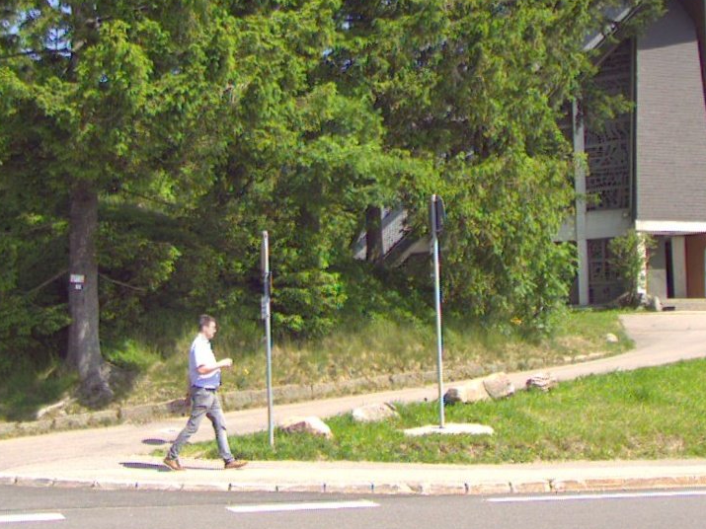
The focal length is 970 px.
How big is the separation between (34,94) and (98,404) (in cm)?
532

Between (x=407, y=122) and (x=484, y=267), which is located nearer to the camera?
(x=407, y=122)

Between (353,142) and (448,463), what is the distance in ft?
25.1

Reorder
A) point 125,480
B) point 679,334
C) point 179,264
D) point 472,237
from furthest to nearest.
point 679,334 → point 472,237 → point 179,264 → point 125,480

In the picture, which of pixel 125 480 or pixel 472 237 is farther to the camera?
pixel 472 237

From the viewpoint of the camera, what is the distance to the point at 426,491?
9.89 m

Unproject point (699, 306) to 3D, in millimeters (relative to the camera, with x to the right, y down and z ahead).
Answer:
(11208, 1371, 33823)

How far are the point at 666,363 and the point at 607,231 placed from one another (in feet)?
62.1

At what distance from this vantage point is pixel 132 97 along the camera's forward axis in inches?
547

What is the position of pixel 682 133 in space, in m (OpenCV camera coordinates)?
(12.43, -4.78, 39.79)

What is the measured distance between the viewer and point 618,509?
9164mm

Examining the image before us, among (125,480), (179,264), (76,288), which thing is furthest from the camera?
(179,264)

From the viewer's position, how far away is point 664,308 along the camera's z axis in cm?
3358

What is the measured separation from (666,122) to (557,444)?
28.0 meters

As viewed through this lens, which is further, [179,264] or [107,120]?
[179,264]

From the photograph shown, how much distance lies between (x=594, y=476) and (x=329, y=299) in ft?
30.6

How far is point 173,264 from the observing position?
59.7 ft

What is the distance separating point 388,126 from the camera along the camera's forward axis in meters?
22.3

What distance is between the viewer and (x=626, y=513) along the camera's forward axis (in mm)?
8999

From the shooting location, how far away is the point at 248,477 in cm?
1008

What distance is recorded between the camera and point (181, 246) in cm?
1792

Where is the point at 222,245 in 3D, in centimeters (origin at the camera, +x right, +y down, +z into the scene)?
(-259, -36, 1903)

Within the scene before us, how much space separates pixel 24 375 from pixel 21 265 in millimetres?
2132
